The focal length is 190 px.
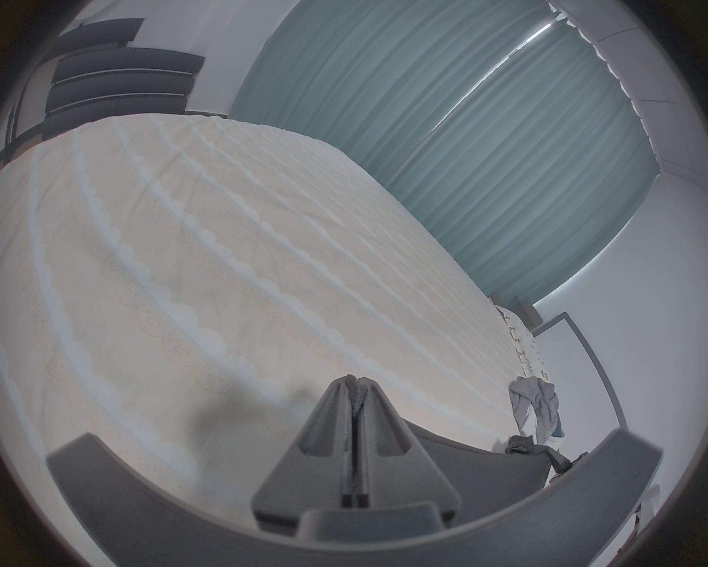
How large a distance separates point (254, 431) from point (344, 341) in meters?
0.122

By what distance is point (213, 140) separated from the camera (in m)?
0.263

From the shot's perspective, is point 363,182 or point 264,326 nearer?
point 264,326

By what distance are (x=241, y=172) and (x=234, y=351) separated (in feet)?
0.946

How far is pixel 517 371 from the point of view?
2.107ft

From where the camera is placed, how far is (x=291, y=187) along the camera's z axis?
0.332m

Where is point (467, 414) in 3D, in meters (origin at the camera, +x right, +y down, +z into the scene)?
(0.194, 0.222, 0.257)

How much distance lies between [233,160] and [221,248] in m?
0.222

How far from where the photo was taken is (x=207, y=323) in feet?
0.401

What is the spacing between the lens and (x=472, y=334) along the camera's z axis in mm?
492

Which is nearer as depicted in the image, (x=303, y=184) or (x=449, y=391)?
(x=449, y=391)

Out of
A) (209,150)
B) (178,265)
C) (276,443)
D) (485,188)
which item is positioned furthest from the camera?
(485,188)

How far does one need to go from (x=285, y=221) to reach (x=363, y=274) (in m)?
0.143

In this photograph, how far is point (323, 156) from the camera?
2.058ft

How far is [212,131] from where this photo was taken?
0.278 meters

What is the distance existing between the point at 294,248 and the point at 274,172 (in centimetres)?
21.0

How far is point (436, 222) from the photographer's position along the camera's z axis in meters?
1.334

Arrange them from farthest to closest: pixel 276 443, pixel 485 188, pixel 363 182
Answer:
1. pixel 485 188
2. pixel 363 182
3. pixel 276 443

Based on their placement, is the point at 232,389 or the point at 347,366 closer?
the point at 232,389

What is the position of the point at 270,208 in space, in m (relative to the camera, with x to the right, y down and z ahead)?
(-0.120, -0.109, 0.255)

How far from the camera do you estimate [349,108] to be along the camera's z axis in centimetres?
109.8

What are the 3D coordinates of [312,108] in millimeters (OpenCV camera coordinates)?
(-323, -1389, 1171)

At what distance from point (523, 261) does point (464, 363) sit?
1.548 metres
